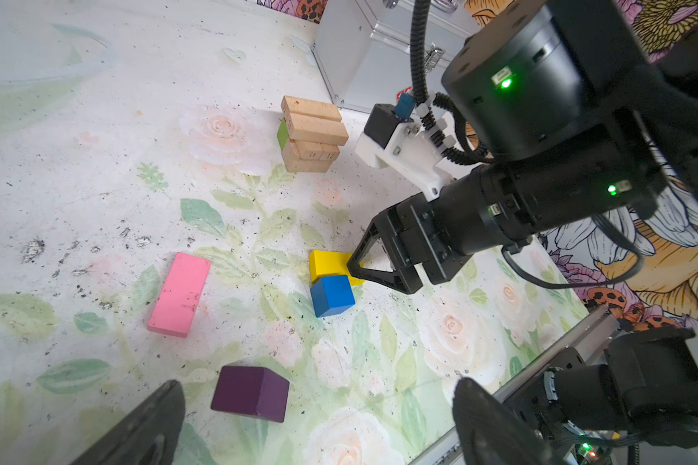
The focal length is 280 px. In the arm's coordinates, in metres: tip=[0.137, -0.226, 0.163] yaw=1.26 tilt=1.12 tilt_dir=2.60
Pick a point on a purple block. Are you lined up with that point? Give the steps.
Purple block: at (252, 389)
Spot straight below the gripper: (232, 424)
Offset right in the image: about 0.006 m
Offset up in the image: about 0.019 m
Image right, in the arm's axes = (cos(yaw), sin(yaw)) = (cos(1.26), sin(1.26)) = (0.306, 0.952)
Image up, in the arm's axes = (-sin(yaw), cos(yaw)) = (-0.952, 0.306)
Move = offset right * image right + offset up * image up = 0.006 * (0.306, 0.952) + 0.019 * (-0.952, 0.306) = (-0.016, 0.012) m
Target = tip + move = (0.137, -0.226) + (-0.016, 0.012) = (0.121, -0.214) m
Length of the move = sqrt((-0.016)^2 + 0.012^2) = 0.02000 m
Lined up (within 0.02 m)? 0.02000 >= 0.02, so no
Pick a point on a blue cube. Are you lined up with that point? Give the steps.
Blue cube: at (332, 291)
Spot straight below the gripper: (232, 424)
Offset right in the image: about 0.069 m
Offset up in the image: about 0.099 m
Image right, in the arm's axes = (cos(yaw), sin(yaw)) = (cos(1.26), sin(1.26)) = (0.306, 0.952)
Image up, in the arm's axes = (-sin(yaw), cos(yaw)) = (-0.952, 0.306)
Move = offset right * image right + offset up * image up = 0.069 * (0.306, 0.952) + 0.099 * (-0.952, 0.306) = (-0.073, 0.096) m
Target = tip + move = (0.137, -0.226) + (-0.073, 0.096) = (0.064, -0.130) m
Length of the move = sqrt((-0.073)^2 + 0.096^2) = 0.121 m
Lined up (within 0.02 m)? 0.121 >= 0.02, so no
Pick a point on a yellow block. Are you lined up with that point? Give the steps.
Yellow block: at (326, 262)
Spot straight below the gripper: (232, 424)
Offset right in the image: about 0.071 m
Offset up in the image: about 0.136 m
Image right, in the arm's axes = (cos(yaw), sin(yaw)) = (cos(1.26), sin(1.26)) = (0.306, 0.952)
Image up, in the arm's axes = (-sin(yaw), cos(yaw)) = (-0.952, 0.306)
Move = offset right * image right + offset up * image up = 0.071 * (0.306, 0.952) + 0.136 * (-0.952, 0.306) = (-0.108, 0.109) m
Target = tip + move = (0.137, -0.226) + (-0.108, 0.109) = (0.029, -0.117) m
Length of the move = sqrt((-0.108)^2 + 0.109^2) = 0.153 m
Lined up (within 0.02 m)? 0.153 >= 0.02, so no
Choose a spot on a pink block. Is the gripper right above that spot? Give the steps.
Pink block: at (178, 300)
Spot straight below the gripper: (232, 424)
Offset right in the image: about -0.058 m
Offset up in the image: about 0.077 m
Image right, in the arm's axes = (cos(yaw), sin(yaw)) = (cos(1.26), sin(1.26)) = (0.306, 0.952)
Image up, in the arm's axes = (-sin(yaw), cos(yaw)) = (-0.952, 0.306)
Move = offset right * image right + offset up * image up = -0.058 * (0.306, 0.952) + 0.077 * (-0.952, 0.306) = (-0.091, -0.032) m
Target = tip + move = (0.137, -0.226) + (-0.091, -0.032) = (0.046, -0.258) m
Length of the move = sqrt((-0.091)^2 + (-0.032)^2) = 0.096 m
Lined up (within 0.02 m)? 0.096 >= 0.02, so no
